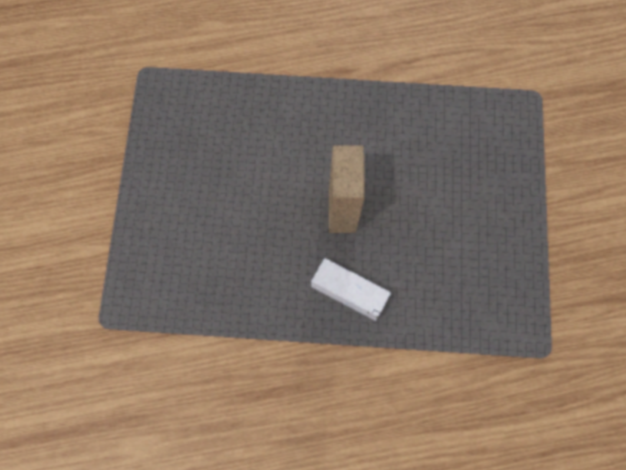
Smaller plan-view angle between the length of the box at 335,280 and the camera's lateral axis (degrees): 28
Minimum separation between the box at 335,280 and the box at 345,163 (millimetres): 41
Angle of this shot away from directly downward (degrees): 20
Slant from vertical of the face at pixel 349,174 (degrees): 90
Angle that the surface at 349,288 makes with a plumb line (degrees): 90
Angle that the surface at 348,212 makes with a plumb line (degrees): 0
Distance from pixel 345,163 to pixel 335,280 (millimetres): 134
